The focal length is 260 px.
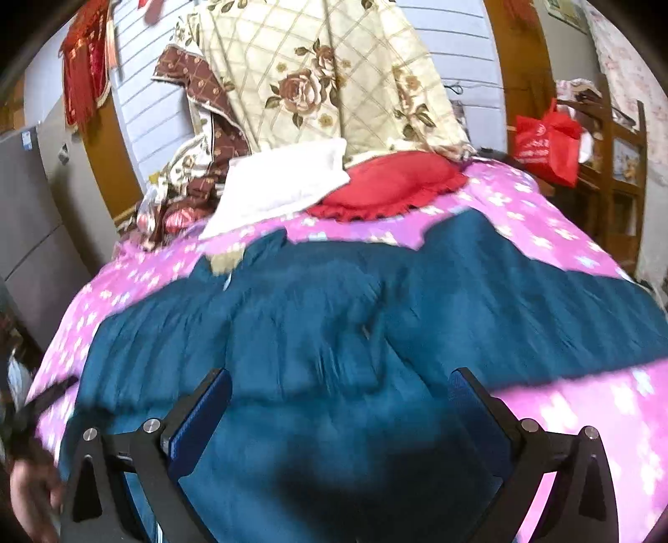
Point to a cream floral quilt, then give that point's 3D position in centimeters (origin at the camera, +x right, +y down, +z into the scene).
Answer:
[317, 84], at (-6.1, -73.1, 66.3)

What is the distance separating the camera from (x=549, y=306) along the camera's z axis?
21.1cm

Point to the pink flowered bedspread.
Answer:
[585,418]

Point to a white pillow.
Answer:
[284, 184]

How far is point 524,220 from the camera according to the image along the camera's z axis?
0.404 meters

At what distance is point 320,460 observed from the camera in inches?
6.52

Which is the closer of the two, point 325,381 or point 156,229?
point 325,381

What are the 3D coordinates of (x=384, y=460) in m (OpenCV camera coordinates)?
(0.035, 0.118, 0.157)

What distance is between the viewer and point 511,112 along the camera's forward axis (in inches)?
29.04

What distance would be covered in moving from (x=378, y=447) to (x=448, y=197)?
55.3 cm

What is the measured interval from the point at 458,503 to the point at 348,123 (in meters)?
1.019

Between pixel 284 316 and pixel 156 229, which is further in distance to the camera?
pixel 156 229

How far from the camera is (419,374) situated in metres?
0.207

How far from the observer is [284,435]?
0.187 meters

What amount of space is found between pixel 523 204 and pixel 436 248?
0.405 meters

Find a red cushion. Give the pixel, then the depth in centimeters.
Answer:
(388,184), 53.7 centimeters

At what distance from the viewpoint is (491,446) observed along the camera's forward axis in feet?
0.213

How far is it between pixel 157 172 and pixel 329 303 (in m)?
1.210

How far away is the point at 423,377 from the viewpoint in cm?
20.3

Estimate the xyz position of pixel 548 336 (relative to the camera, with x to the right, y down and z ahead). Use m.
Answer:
(0.201, 0.037, 0.181)

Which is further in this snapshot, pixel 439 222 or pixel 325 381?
pixel 439 222
